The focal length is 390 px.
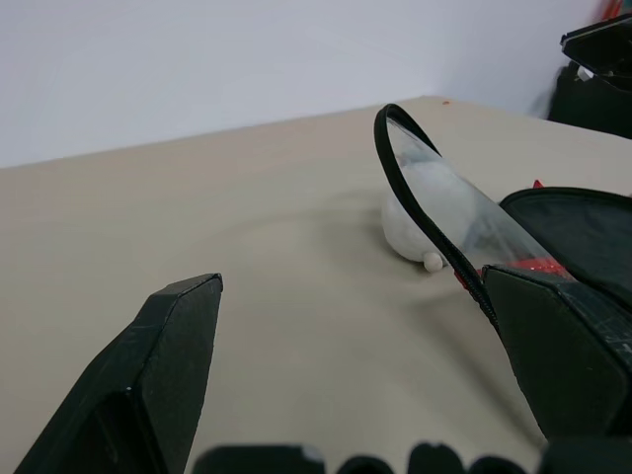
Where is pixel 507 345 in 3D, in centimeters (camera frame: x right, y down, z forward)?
(4.6, 2.6, 9.4)

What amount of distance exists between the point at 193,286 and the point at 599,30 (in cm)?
23.5

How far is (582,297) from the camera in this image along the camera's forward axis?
0.233 feet

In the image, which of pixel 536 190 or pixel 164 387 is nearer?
pixel 164 387

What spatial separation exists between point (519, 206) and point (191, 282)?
0.361 metres

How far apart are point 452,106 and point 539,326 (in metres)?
0.798

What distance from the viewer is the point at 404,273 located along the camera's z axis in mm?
303

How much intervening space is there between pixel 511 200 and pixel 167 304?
1.244 ft

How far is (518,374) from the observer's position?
0.288ft

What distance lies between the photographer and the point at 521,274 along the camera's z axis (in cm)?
8.7

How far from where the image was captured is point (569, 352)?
0.227 ft

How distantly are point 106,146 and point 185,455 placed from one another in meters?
0.556

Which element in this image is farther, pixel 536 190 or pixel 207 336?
pixel 536 190

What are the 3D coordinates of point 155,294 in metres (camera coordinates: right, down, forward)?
(-0.032, 0.011, 0.078)

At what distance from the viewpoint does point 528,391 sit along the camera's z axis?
83 millimetres

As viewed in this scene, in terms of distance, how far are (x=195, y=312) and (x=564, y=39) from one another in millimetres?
240

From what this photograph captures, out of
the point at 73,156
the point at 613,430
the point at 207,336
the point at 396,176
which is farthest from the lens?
the point at 73,156

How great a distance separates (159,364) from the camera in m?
0.064

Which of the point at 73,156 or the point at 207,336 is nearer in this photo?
the point at 207,336

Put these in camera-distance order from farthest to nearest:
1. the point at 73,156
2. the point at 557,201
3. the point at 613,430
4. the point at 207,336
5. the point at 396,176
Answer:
the point at 73,156 → the point at 557,201 → the point at 396,176 → the point at 207,336 → the point at 613,430

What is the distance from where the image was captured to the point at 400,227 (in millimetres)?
280

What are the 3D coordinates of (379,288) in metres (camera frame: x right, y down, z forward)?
(0.046, 0.036, 0.287)

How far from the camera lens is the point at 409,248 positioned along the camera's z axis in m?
0.284
